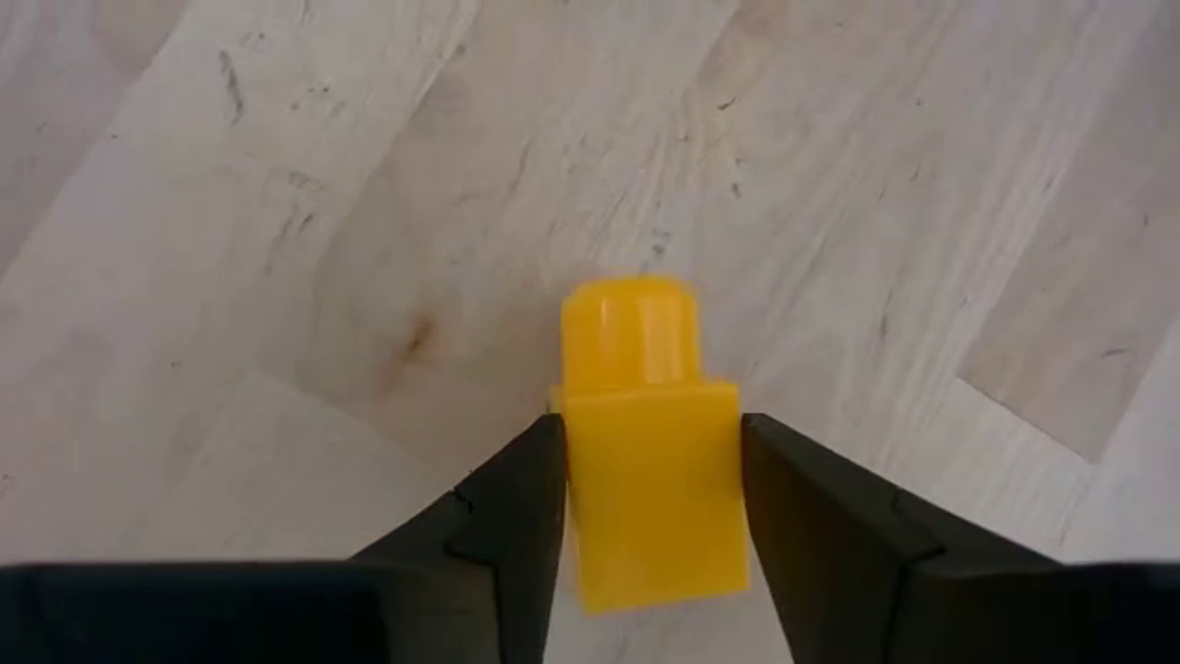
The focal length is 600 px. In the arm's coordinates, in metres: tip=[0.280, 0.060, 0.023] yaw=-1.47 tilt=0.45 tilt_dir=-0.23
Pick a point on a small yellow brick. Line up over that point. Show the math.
Small yellow brick: pixel (644, 460)
Spot straight below the gripper: (650, 435)
Offset right in the picture ≈ -0.002 m
Offset up in the picture ≈ -0.003 m
Picture right, in the arm's axes = (cos(yaw), sin(yaw)) = (cos(-1.47), sin(-1.47)) = (0.101, -0.995)
Picture up, in the arm's axes = (-sin(yaw), cos(yaw)) = (0.995, 0.101)
Move = offset right * picture right + offset up * picture up = -0.002 * (0.101, -0.995) + (-0.003) * (0.995, 0.101) = (-0.003, 0.002) m
New position = tip + move = (0.280, 0.060) + (-0.003, 0.002) = (0.277, 0.062) m
Distance to move = sqrt((-0.003)^2 + 0.002^2) = 0.004 m
Lined up already (within 0.02 m)? 0.004 < 0.02, so yes
